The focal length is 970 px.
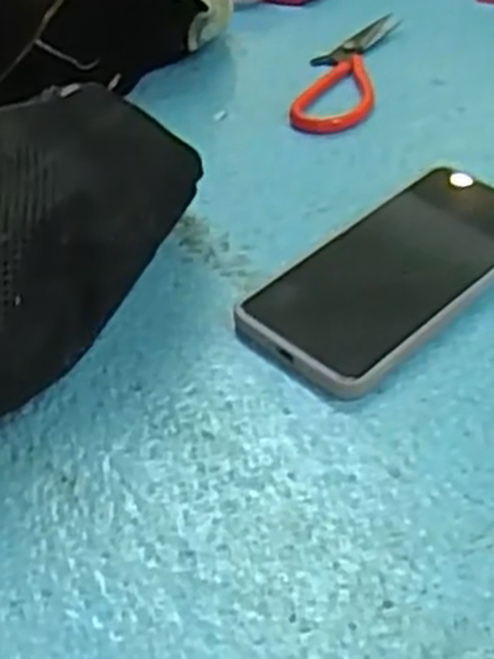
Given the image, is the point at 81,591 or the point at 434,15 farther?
the point at 434,15

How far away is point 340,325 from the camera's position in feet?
1.450

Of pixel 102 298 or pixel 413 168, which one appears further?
pixel 413 168

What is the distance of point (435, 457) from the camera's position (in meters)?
0.402

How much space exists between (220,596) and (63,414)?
11.2 centimetres

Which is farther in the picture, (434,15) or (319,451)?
(434,15)

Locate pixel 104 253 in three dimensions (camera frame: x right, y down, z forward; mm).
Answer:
(-60, -32, 403)

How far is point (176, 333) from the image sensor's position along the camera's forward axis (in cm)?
46.2

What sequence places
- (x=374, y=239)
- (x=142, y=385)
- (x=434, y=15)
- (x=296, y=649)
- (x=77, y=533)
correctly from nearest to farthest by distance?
1. (x=296, y=649)
2. (x=77, y=533)
3. (x=142, y=385)
4. (x=374, y=239)
5. (x=434, y=15)

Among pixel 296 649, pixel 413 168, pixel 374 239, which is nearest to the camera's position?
pixel 296 649

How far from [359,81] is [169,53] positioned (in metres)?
0.129

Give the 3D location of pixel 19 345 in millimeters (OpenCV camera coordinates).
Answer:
(-90, 6, 383)

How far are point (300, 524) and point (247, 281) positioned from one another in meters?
0.146

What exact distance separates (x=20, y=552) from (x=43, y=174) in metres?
0.151

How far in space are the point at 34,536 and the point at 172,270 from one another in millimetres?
163

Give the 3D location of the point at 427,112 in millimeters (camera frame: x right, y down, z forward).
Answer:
(113, -135, 594)

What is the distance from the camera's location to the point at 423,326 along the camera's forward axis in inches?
17.35

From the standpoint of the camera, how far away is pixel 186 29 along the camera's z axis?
617 millimetres

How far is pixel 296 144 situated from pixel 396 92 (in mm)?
87

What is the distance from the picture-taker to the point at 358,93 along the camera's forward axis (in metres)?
0.604

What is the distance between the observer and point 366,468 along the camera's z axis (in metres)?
0.398

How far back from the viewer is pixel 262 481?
1.299ft

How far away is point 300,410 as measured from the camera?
42.4 cm
